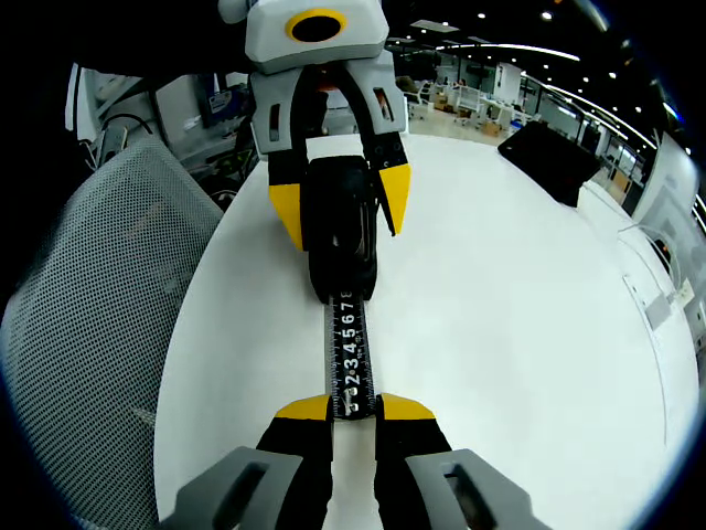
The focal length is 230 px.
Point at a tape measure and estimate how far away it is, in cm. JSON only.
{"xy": [351, 370], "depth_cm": 12.5}
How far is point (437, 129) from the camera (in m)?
2.69
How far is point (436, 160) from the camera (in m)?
0.32
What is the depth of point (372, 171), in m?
0.14
